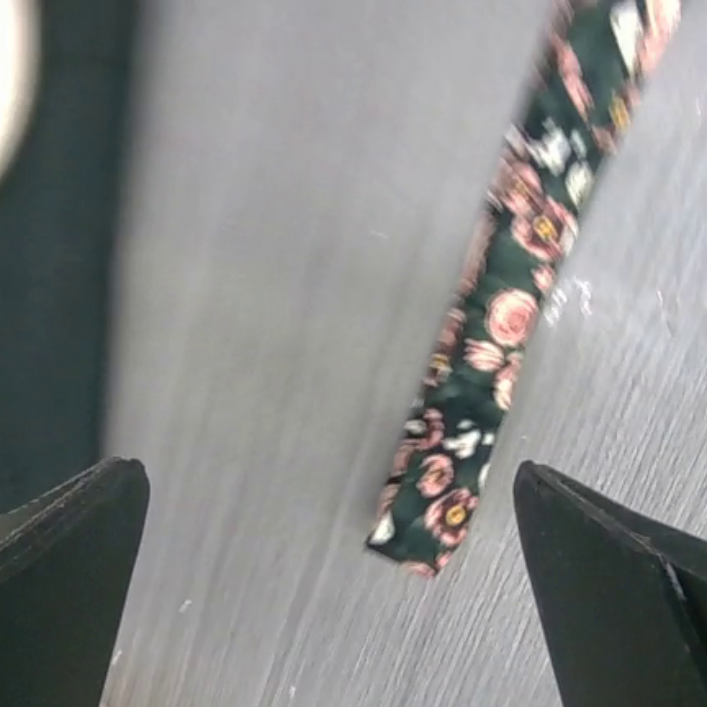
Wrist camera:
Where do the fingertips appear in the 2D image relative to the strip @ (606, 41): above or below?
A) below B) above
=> A
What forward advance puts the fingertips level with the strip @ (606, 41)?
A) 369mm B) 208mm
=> B
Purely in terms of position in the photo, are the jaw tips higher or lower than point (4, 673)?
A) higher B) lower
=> A
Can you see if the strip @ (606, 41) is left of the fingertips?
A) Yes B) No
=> B
